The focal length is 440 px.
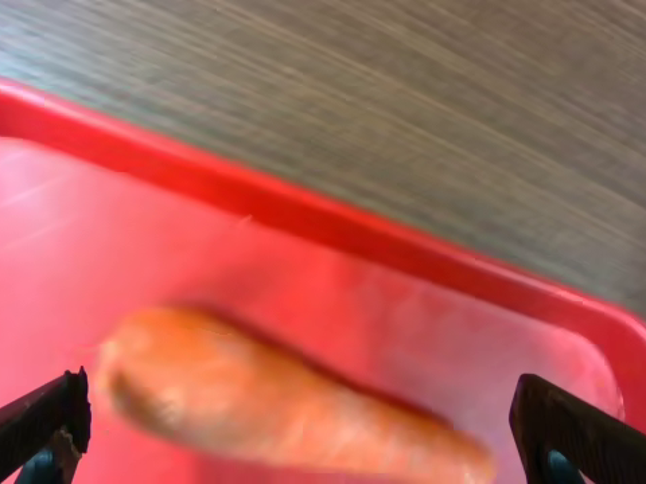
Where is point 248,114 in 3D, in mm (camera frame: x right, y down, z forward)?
(-26, -44, 151)

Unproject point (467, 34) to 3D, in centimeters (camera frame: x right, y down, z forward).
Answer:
(5.6, -8.1, 17.1)

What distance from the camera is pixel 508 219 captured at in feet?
0.567

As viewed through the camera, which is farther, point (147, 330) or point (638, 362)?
point (638, 362)

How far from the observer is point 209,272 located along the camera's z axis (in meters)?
0.144

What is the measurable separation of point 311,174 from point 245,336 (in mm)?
61

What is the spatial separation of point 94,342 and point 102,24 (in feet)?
0.342

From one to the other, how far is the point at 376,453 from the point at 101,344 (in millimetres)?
94

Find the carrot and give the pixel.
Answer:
(277, 405)

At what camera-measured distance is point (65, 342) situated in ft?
0.439

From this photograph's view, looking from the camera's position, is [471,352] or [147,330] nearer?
[147,330]

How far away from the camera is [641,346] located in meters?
0.167

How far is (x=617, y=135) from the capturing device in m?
0.186

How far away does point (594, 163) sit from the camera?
18.3 centimetres

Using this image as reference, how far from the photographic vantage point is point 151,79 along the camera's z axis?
0.472 ft

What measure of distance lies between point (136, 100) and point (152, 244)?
48mm

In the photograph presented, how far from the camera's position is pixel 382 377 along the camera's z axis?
0.157 meters

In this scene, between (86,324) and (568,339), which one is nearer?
(86,324)
